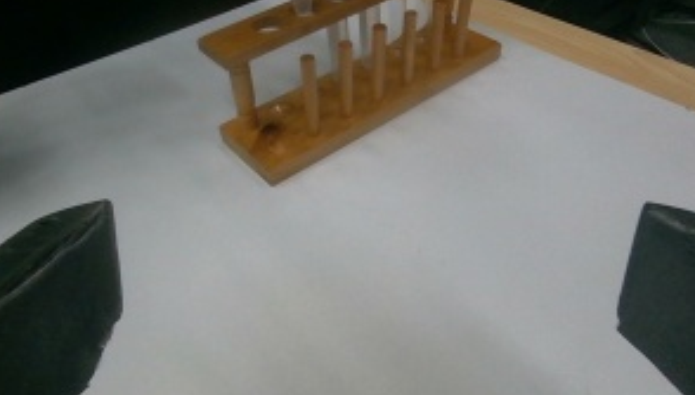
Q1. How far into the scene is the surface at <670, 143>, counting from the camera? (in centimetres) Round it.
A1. 36 cm.

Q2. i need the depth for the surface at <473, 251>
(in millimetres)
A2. 301 mm.

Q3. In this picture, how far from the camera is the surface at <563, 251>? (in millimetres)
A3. 299 mm.

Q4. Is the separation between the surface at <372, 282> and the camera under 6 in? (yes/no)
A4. No.

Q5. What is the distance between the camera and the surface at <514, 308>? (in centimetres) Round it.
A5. 27 cm.

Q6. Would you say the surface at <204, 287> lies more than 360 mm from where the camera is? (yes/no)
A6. No.

